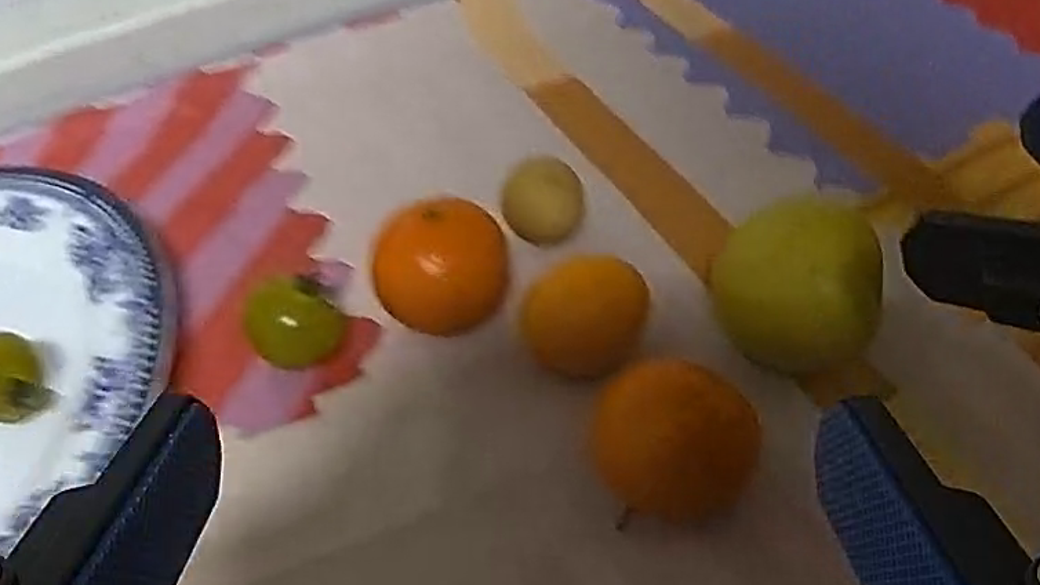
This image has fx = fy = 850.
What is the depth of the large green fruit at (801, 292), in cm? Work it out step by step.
Actual span: about 4.6 cm
Edges: (772, 204), (826, 367)
Apparent span = sqrt((826 - 772)^2 + (367 - 204)^2) = 172 px
Depth = focal length * actual span / apparent span = 850 * 4.6 / 172 = 22.7 cm
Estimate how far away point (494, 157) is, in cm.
31.7
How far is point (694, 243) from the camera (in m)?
0.276
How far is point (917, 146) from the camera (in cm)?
31.2
